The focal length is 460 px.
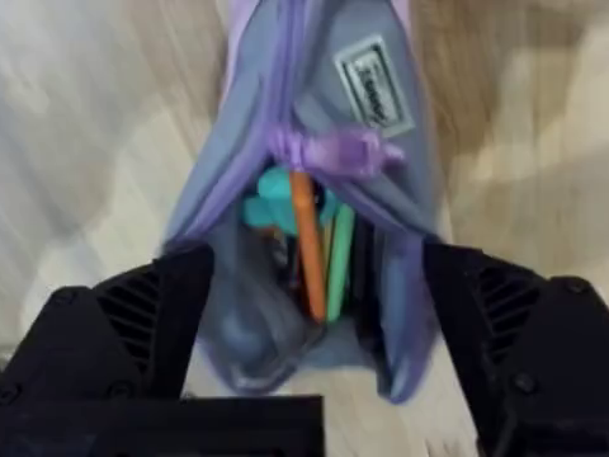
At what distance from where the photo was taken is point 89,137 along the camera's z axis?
0.886ft

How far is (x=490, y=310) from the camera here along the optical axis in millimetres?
138

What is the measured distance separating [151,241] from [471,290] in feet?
0.71

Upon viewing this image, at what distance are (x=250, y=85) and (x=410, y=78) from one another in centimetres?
7.0

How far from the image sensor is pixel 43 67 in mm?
252

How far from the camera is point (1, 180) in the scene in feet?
0.97

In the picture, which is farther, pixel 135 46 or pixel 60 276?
pixel 60 276

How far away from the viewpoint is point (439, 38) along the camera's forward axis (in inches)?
8.41

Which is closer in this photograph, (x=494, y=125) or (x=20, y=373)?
(x=20, y=373)

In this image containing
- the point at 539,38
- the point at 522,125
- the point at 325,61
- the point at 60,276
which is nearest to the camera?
the point at 325,61

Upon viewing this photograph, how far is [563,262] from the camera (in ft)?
0.87

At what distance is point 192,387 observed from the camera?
14.81 inches

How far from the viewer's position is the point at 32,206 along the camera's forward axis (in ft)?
0.99

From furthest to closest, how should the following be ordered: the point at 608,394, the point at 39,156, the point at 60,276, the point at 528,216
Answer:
the point at 60,276
the point at 39,156
the point at 528,216
the point at 608,394

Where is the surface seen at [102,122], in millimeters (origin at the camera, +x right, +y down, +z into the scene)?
(-114, -60, 264)

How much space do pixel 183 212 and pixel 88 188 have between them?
123mm

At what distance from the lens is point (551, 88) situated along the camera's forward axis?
0.22m

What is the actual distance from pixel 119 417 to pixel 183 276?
7.2cm

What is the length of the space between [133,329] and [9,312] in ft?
0.94

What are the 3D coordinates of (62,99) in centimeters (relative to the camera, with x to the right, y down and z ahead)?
(-13.4, -7.2, 26.0)

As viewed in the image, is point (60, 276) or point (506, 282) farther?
point (60, 276)

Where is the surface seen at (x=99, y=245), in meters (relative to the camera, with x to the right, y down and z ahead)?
(-0.136, 0.011, 0.312)

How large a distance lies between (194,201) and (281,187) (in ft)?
0.13
